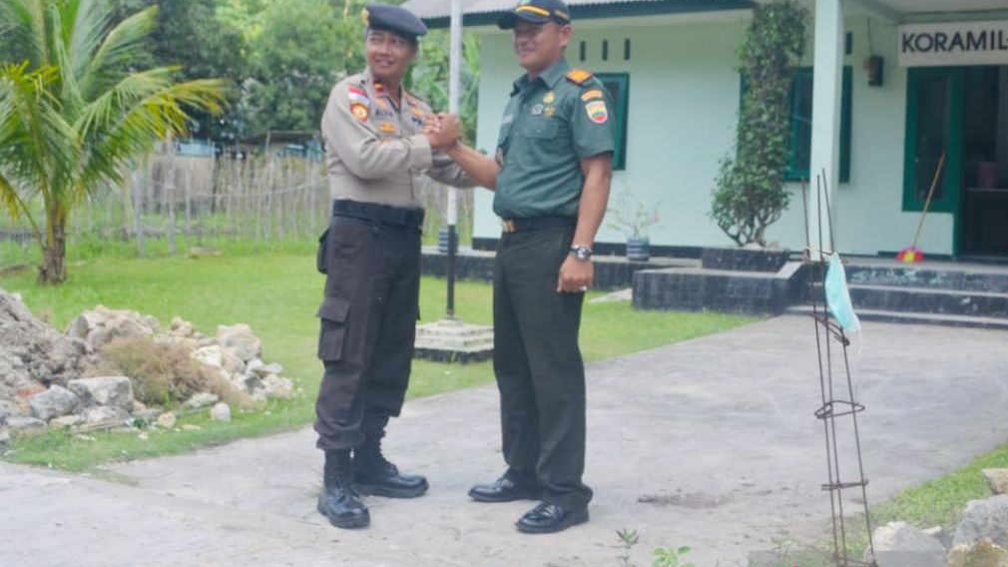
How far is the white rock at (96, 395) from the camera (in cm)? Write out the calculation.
Endpoints: (66, 383), (134, 397)
Real span ≈ 36.6 cm
Span in pixels = √((134 - 66)² + (397 - 383)²) = 69 px
Focal length ≈ 1280 px
Distance = focal length × real span / span in pixels = 1280 × 36.6 / 69 = 679.0 cm
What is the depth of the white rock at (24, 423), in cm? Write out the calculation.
Endpoints: (7, 424), (46, 423)
Real span ≈ 19.5 cm
Span in pixels = √((46 - 7)² + (424 - 423)²) = 39 px
Distance = focal length × real span / span in pixels = 1280 × 19.5 / 39 = 640.0 cm
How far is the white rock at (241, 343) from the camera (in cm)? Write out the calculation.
Endpoints: (218, 326), (260, 357)
Real span ≈ 35.0 cm
Span in pixels = √((260 - 218)² + (357 - 326)²) = 52 px
Distance = focal length × real span / span in pixels = 1280 × 35.0 / 52 = 861.5 cm
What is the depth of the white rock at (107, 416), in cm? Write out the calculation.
Endpoints: (85, 415), (129, 414)
Real span ≈ 22.8 cm
Span in pixels = √((129 - 85)² + (415 - 414)²) = 44 px
Distance = focal length × real span / span in pixels = 1280 × 22.8 / 44 = 663.3 cm
